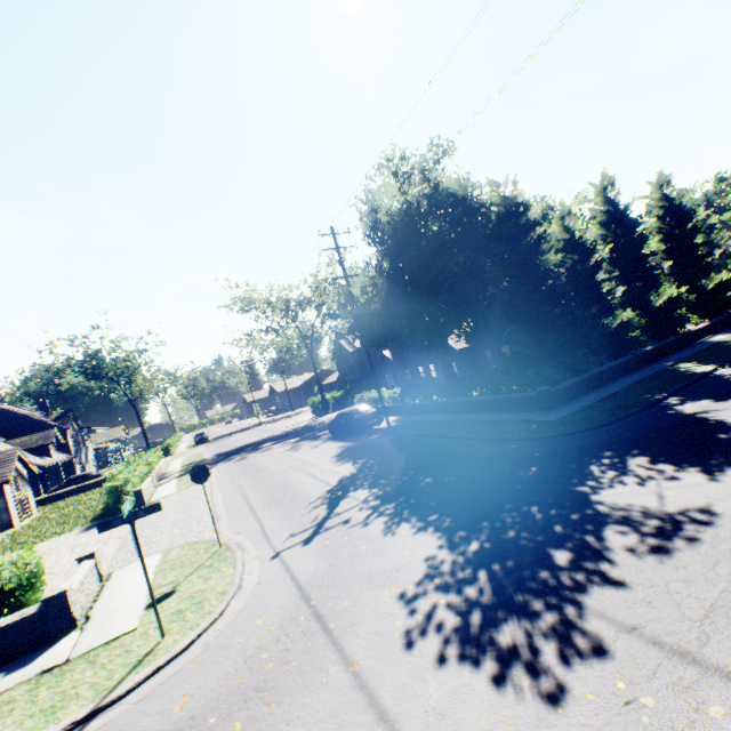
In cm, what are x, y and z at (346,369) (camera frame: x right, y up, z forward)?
(-277, -59, 5381)

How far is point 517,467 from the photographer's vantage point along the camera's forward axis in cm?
978

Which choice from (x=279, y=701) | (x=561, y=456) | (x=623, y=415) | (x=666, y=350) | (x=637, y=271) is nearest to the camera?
(x=279, y=701)

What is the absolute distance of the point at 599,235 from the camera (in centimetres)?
2092

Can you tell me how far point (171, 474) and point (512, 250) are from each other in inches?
1106

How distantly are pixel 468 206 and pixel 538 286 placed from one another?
266 inches

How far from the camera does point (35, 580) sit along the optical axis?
28.5 ft

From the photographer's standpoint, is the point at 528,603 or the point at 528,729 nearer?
the point at 528,729

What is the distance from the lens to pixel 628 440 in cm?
948

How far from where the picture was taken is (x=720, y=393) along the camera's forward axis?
11133 millimetres

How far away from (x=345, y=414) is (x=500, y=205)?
46.4 feet

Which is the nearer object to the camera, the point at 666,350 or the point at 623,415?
the point at 623,415

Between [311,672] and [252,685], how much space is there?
82 centimetres

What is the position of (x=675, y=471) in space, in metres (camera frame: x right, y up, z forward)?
(6.16, -2.10, 7.26)

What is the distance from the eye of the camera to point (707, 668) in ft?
11.4

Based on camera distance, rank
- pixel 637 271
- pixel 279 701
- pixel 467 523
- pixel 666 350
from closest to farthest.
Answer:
pixel 279 701 → pixel 467 523 → pixel 666 350 → pixel 637 271

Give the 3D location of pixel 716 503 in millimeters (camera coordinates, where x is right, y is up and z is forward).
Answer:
(5676, -2224, 5906)

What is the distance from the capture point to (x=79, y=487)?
112 feet

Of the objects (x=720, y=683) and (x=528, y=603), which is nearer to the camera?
(x=720, y=683)

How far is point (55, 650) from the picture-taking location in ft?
23.3

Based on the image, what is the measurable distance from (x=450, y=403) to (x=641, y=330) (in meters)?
11.6

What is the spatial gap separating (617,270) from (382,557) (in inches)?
877

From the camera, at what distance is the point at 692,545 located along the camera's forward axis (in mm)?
5137
